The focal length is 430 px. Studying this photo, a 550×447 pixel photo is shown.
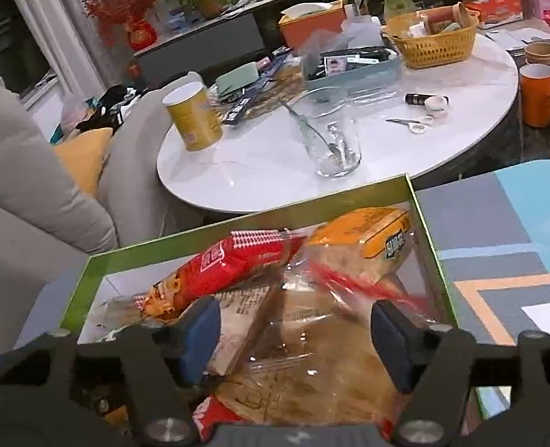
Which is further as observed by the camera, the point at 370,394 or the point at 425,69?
the point at 425,69

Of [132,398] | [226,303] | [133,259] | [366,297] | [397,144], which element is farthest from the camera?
[397,144]

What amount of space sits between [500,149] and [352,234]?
1.688 ft

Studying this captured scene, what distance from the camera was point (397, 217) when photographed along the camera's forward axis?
0.27 meters

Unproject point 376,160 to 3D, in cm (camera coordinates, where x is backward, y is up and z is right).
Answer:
(-60.8, 9.1, 14.7)

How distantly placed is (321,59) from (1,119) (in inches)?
23.01

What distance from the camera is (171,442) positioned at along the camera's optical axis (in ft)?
0.18

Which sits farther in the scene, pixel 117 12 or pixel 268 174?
pixel 117 12

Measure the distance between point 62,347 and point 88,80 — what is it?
232.7 cm

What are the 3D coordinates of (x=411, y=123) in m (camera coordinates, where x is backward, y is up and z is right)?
(-0.647, 0.159, 0.216)

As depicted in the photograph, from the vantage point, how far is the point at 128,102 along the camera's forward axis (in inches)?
57.21

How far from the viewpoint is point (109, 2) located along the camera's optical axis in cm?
200.8

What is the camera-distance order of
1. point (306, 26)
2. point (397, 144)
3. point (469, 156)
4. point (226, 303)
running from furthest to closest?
point (306, 26), point (397, 144), point (469, 156), point (226, 303)

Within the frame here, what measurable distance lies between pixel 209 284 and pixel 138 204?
1.748 ft

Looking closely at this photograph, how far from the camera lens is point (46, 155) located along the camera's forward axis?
0.53m

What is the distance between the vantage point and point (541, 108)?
62.9cm

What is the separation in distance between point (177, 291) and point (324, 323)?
0.370 ft

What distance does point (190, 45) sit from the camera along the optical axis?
2109 mm

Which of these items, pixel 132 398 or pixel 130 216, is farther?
pixel 130 216

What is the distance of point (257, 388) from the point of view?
196mm

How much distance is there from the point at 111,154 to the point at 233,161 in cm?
24.3

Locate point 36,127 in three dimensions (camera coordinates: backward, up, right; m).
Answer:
(-0.523, 0.129, -0.334)

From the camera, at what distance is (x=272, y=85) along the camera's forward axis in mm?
895
